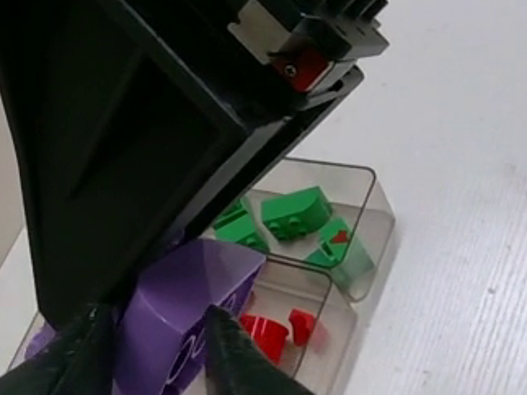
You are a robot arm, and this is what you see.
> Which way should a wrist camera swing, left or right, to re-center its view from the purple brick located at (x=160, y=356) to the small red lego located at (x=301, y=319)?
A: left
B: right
B
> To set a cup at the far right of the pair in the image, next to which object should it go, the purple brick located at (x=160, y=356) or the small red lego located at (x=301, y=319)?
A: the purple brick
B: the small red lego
B
